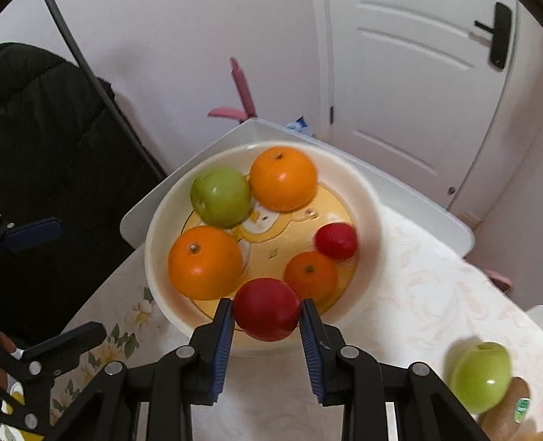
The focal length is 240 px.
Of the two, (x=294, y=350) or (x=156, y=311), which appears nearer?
(x=294, y=350)

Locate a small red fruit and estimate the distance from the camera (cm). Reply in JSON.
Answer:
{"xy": [266, 309], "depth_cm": 10.4}

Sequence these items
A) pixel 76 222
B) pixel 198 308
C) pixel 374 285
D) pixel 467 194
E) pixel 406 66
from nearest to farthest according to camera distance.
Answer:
1. pixel 374 285
2. pixel 198 308
3. pixel 76 222
4. pixel 406 66
5. pixel 467 194

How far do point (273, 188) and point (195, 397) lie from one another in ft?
0.524

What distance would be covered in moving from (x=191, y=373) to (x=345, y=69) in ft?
3.941

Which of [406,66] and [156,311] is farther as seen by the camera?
[406,66]

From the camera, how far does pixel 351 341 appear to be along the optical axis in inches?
6.06

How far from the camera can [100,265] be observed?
0.322 meters

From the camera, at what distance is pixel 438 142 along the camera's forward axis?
84.1 cm

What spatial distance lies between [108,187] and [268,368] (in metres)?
0.441

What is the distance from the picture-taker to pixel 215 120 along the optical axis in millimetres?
764

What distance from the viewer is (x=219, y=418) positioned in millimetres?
129

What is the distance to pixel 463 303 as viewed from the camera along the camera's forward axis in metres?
0.150

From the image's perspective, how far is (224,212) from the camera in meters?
0.193

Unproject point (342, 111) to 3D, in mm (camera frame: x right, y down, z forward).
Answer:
(368, -570, 1128)

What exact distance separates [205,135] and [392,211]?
70.8 cm

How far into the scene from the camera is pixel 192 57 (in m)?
0.564

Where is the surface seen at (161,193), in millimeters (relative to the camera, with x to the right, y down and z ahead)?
(-110, -29, 225)
